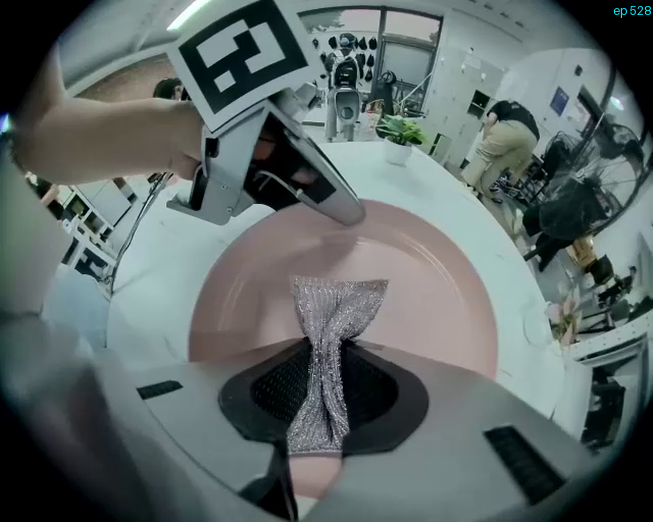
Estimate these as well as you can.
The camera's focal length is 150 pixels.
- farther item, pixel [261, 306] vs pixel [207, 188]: pixel [261, 306]
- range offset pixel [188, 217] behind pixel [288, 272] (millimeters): 32
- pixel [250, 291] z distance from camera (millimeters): 126
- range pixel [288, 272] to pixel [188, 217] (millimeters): 188
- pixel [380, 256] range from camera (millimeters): 158
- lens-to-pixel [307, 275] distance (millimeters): 144
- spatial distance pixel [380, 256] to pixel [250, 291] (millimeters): 132
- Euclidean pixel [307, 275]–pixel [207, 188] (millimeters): 113
